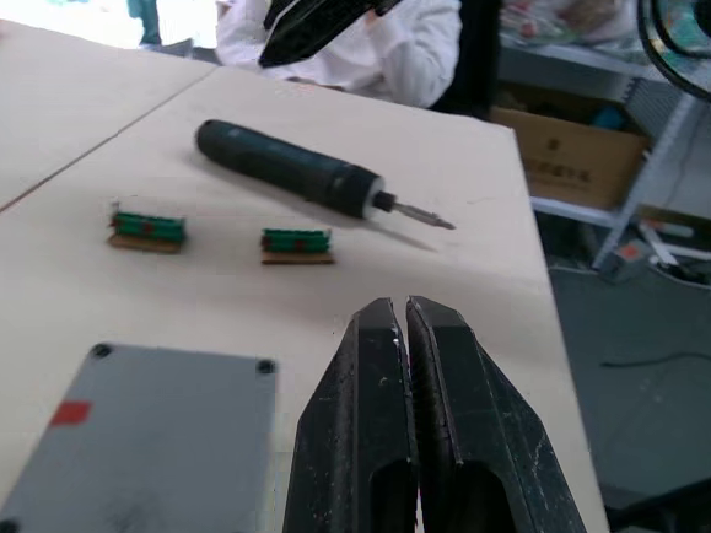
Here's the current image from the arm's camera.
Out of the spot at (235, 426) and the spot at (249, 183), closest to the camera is the spot at (235, 426).
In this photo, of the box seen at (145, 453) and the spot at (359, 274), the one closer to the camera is the box seen at (145, 453).
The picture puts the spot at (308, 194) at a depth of 39.5 cm.
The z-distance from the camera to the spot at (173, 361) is 18.6 cm.
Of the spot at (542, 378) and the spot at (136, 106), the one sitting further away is the spot at (136, 106).
